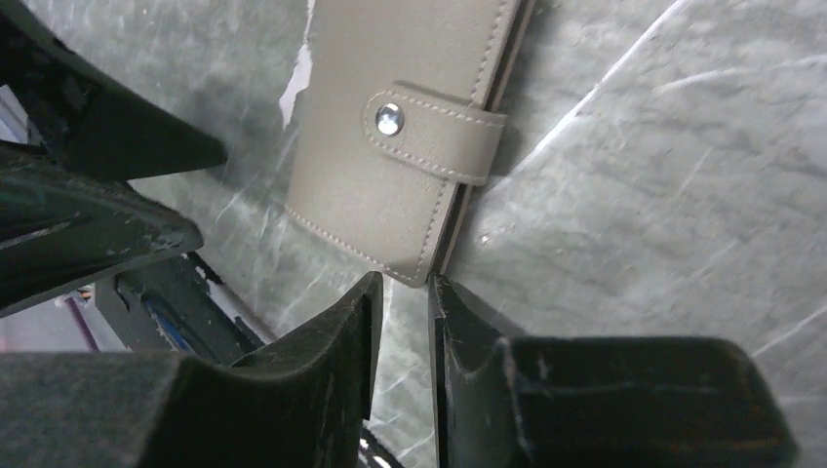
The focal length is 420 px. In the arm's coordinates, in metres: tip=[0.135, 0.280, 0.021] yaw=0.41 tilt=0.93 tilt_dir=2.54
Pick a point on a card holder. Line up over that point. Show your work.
Card holder: at (400, 127)
Where the gripper would land: (404, 285)
Error right in the picture ≈ 0.007 m
Error up in the picture ≈ 0.052 m
Picture right, in the arm's axes = (cos(yaw), sin(yaw)) = (cos(0.41), sin(0.41)) = (0.917, 0.399)
Picture up, in the arm's axes = (-sin(yaw), cos(yaw)) = (-0.399, 0.917)
Move = error right · picture right + error up · picture up = 0.007 · (0.917, 0.399) + 0.052 · (-0.399, 0.917) = (-0.014, 0.050) m
Target = tip + move = (0.135, 0.280) + (-0.014, 0.050) = (0.121, 0.330) m
Length of the move = √((-0.014)² + 0.050²) = 0.052 m
Lined up before the move (within 0.02 m)? 0.052 ≥ 0.02, so no
